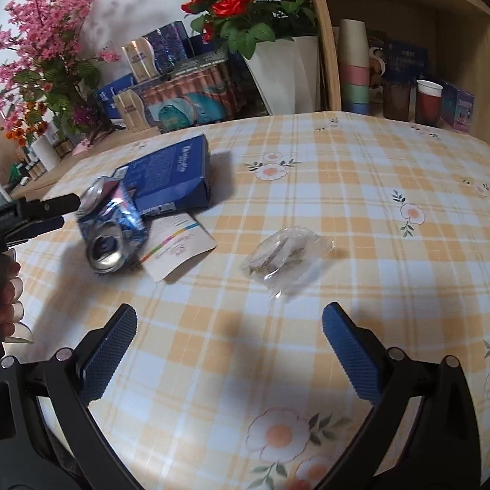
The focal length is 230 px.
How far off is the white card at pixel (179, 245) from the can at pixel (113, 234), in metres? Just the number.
0.068
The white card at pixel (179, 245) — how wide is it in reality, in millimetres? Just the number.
70
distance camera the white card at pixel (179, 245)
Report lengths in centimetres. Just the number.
21.3
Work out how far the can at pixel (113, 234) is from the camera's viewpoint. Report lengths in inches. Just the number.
8.2
